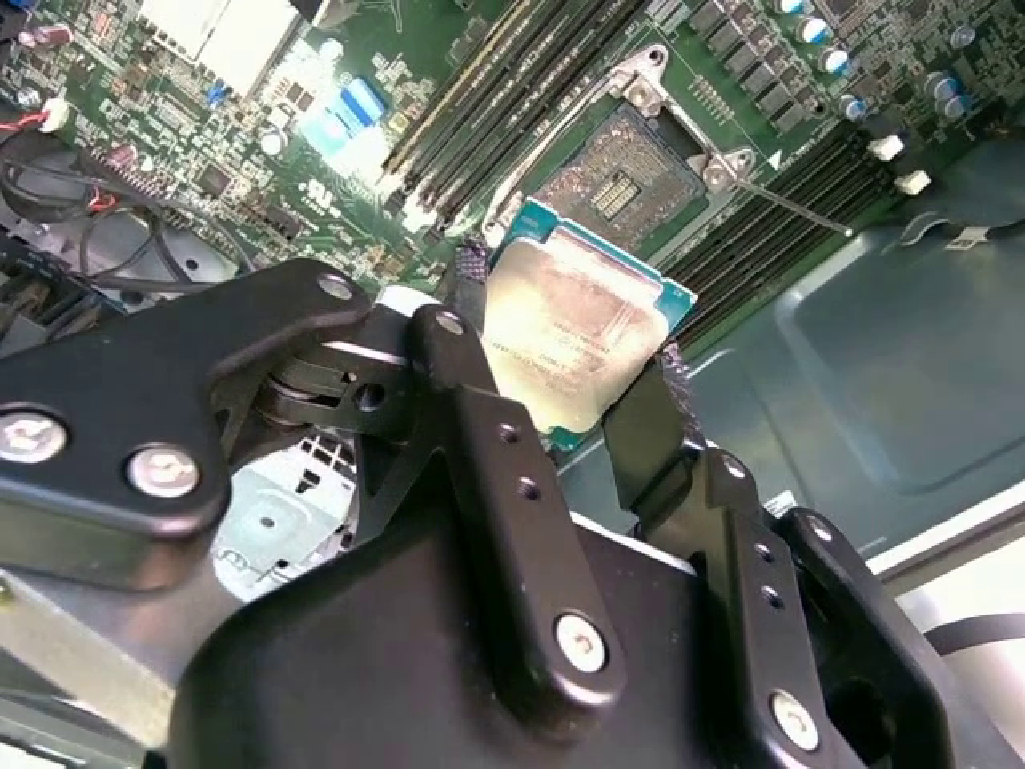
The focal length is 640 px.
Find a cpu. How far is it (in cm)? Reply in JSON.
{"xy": [586, 303], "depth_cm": 14.0}
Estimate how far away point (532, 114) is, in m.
0.25
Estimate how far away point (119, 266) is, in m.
0.29
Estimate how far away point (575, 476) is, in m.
0.34
